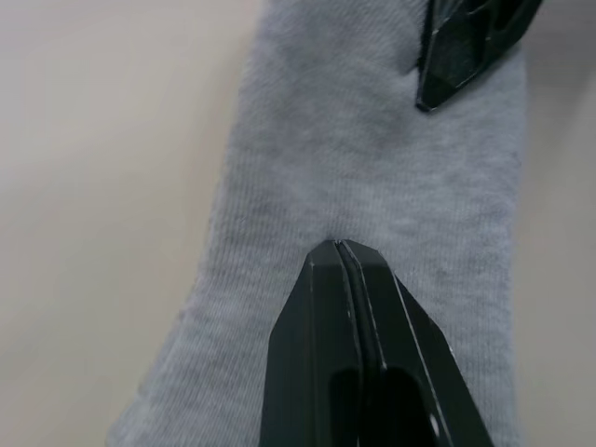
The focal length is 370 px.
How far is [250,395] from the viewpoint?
79 millimetres

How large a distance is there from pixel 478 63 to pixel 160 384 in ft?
0.373

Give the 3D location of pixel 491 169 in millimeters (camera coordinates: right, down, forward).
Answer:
(52, -14, 98)

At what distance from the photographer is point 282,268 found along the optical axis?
3.44 inches

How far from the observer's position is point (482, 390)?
83mm

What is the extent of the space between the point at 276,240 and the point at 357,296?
1.07 inches

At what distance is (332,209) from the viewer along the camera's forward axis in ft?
0.306

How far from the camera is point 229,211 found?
0.085m

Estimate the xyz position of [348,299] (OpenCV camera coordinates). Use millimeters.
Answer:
(9, 14, 67)

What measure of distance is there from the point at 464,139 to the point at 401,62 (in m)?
0.027

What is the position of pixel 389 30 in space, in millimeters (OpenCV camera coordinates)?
(25, -53, 100)

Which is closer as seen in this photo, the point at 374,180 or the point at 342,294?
the point at 342,294

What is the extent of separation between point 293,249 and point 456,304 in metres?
0.043

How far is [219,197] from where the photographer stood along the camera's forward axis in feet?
0.282

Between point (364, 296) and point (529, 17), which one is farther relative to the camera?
point (529, 17)

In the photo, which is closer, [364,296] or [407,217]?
[364,296]

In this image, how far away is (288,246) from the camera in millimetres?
88

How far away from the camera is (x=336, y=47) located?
0.098 m

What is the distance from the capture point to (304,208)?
0.091 meters

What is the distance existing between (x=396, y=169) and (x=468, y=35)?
0.042 meters
